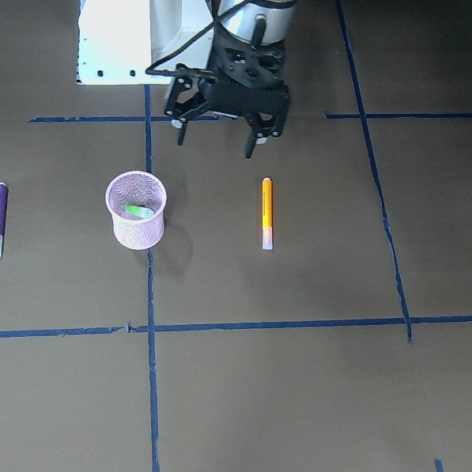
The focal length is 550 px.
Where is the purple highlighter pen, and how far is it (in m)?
(0, 214), 0.892 m
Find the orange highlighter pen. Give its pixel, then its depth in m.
(266, 186), 0.935 m
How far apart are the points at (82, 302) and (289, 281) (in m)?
0.330
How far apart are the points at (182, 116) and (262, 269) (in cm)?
31.6
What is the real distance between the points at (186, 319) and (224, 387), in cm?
11.7
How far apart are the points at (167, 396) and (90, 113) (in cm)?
53.0
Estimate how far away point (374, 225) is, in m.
0.928
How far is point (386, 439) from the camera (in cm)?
78.2
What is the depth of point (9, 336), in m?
0.818
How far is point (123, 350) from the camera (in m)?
0.815
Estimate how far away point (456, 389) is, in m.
0.815
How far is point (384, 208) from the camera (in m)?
0.940
